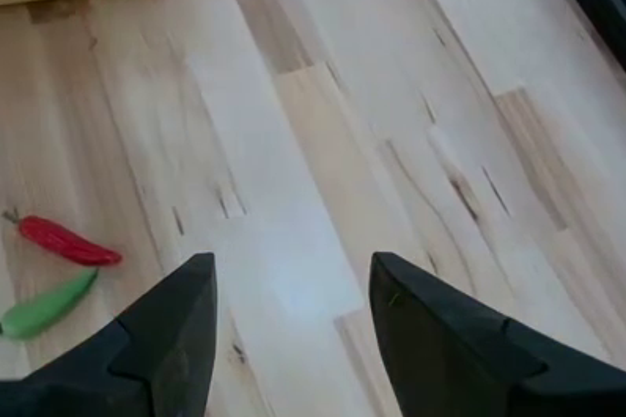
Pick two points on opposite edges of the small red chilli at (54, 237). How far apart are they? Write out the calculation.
Physical span ~ 6.8 cm
Edge pixels: (3, 213), (110, 264)
Span in the image = sqrt((110 - 3)**2 + (264 - 213)**2) = 119 px
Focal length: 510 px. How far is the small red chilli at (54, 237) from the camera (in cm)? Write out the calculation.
Distance from the camera = focal length * physical span / span in the image = 510 * 6.8 / 119 = 29.1 cm
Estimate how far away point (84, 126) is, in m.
0.304
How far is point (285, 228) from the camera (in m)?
0.289
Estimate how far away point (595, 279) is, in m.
0.287
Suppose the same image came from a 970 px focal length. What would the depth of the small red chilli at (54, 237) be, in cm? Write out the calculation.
Distance from the camera = focal length * physical span / span in the image = 970 * 6.8 / 119 = 55.4 cm
